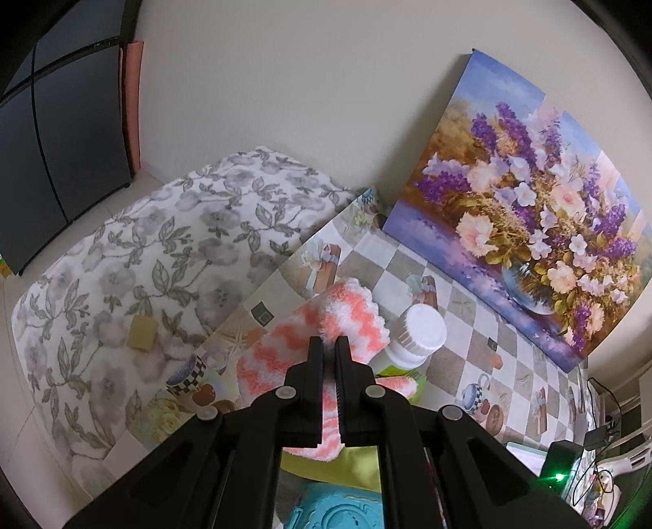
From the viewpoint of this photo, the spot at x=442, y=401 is 280 mm away.
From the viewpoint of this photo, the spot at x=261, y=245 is 364 mm away.
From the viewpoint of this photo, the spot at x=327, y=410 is 112 mm away.
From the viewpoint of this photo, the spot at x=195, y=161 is 757 mm away.
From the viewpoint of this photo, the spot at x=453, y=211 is 375 mm away.
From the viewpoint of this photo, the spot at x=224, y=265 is 326 mm away.
